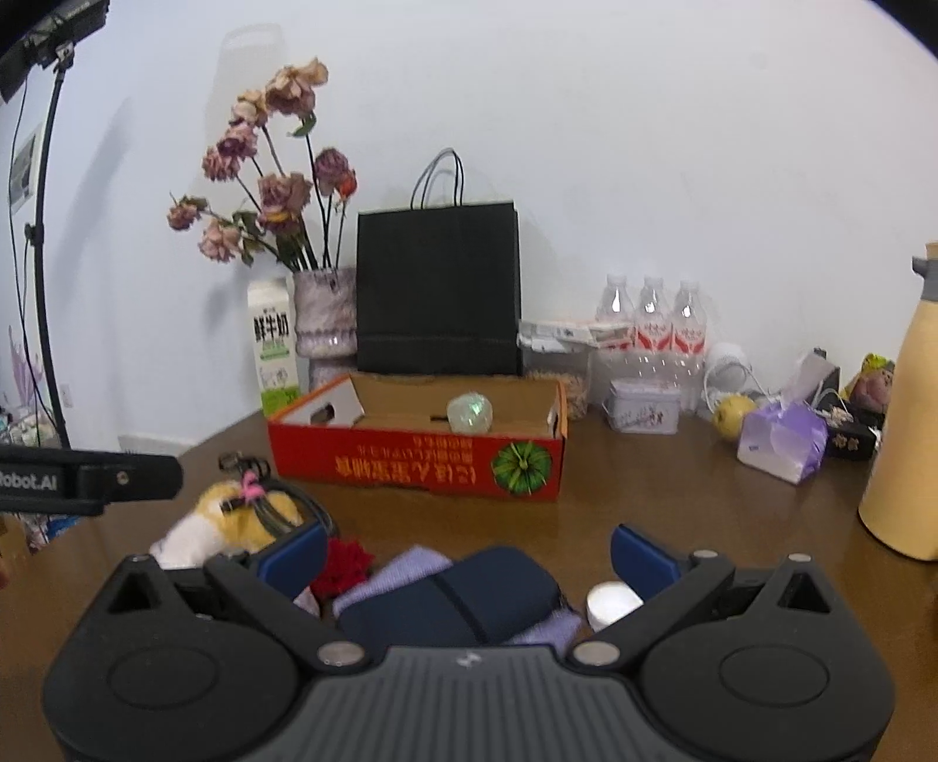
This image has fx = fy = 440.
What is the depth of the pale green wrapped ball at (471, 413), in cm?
58.3
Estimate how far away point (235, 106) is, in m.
0.456
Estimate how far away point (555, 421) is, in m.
0.540
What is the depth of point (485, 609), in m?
0.244
